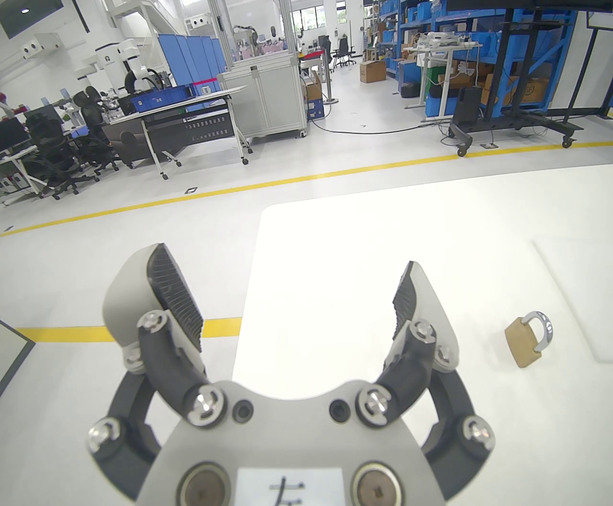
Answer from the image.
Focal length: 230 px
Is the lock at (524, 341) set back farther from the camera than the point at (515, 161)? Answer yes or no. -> No
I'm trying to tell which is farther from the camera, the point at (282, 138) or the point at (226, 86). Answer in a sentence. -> The point at (282, 138) lies farther out.
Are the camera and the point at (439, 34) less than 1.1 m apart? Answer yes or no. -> No
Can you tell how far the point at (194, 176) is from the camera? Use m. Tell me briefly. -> 2.59 m.
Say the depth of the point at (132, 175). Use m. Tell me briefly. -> 3.07 m or so.
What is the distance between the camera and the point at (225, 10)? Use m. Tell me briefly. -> Looks like 2.27 m.
